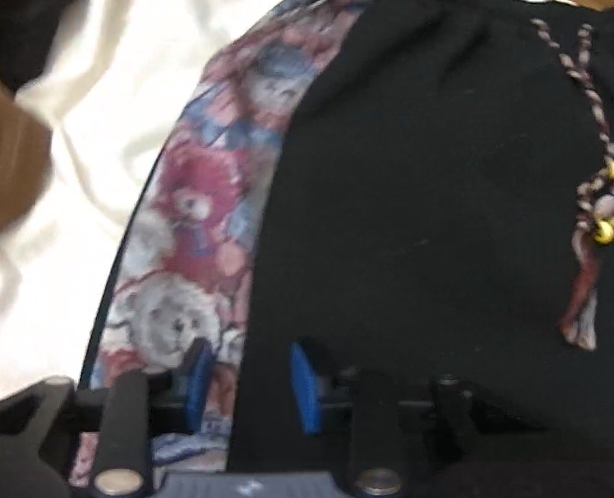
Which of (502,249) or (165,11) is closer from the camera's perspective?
(502,249)

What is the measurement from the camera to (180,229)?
0.526 feet

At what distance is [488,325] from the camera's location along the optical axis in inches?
6.35

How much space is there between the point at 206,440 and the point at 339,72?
172 millimetres

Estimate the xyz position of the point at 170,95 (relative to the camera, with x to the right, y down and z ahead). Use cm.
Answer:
(-6.5, -7.5, 20.0)

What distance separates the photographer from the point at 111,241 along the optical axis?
17.0 cm

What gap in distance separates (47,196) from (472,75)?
0.215 meters

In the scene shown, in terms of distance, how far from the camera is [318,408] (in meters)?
0.090

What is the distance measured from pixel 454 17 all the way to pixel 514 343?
183mm

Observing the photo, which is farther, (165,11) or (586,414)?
(165,11)

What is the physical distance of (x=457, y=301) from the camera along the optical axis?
0.164 meters

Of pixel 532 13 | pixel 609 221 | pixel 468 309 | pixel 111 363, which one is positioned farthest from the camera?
pixel 532 13

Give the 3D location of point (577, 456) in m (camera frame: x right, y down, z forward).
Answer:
(0.049, 0.036, 0.062)

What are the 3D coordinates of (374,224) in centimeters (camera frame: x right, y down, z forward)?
(2.7, -1.0, 17.4)

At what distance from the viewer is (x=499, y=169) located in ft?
0.620

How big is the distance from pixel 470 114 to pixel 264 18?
112mm

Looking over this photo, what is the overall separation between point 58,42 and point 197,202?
13.3 centimetres

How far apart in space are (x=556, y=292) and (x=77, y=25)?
27.2cm

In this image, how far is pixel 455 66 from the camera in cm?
21.0

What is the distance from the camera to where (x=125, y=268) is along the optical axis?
0.494ft

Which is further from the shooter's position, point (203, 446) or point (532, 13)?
point (532, 13)

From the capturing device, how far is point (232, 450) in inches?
5.50

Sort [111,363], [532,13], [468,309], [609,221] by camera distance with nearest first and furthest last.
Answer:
[111,363] < [468,309] < [609,221] < [532,13]
